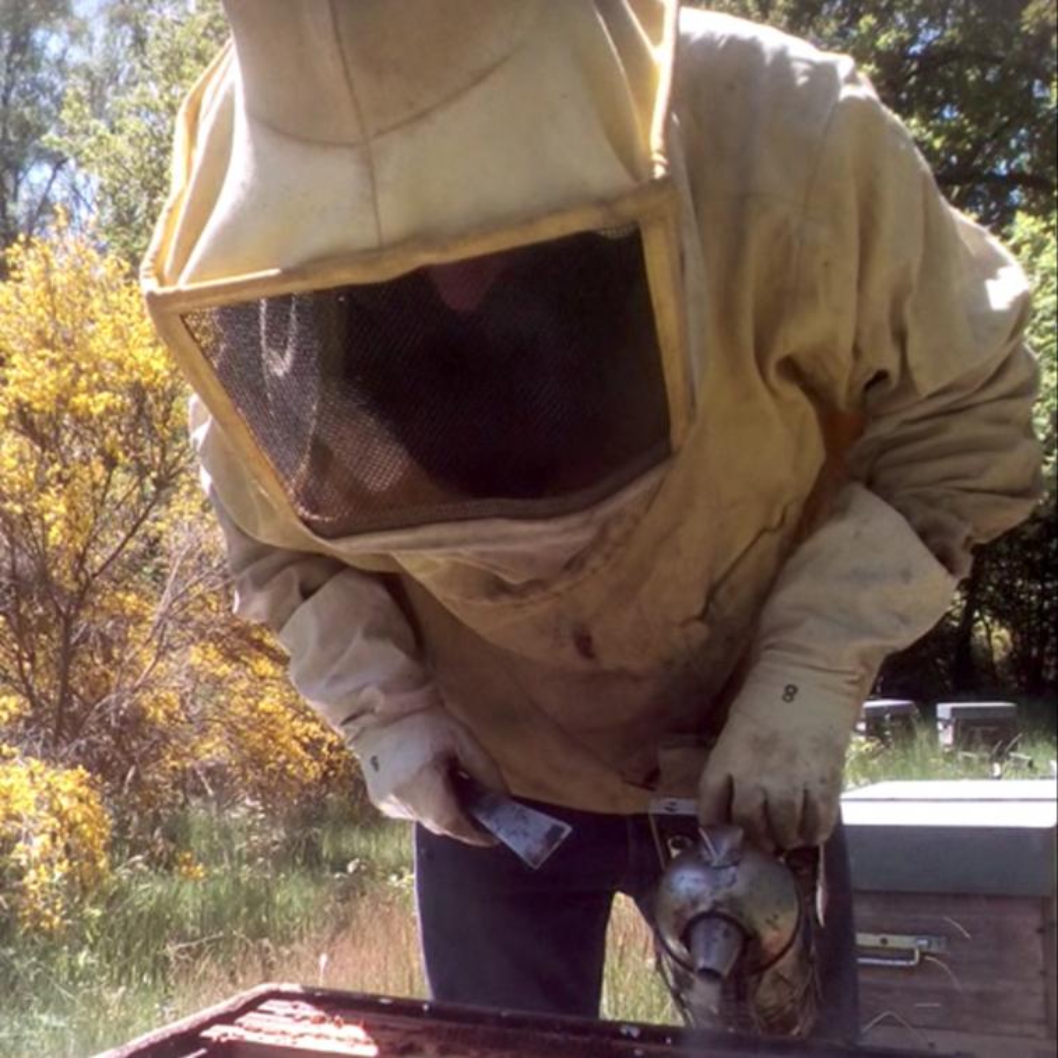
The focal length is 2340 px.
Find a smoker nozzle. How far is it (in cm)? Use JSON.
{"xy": [714, 945], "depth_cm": 170.3}
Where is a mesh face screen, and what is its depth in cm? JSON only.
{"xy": [452, 387], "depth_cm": 183.0}
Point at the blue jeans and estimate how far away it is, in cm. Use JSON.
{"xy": [570, 916], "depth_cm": 220.3}
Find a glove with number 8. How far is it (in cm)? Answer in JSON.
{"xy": [819, 671], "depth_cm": 185.9}
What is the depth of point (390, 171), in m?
1.636
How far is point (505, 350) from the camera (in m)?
1.804
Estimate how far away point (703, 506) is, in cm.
196.4
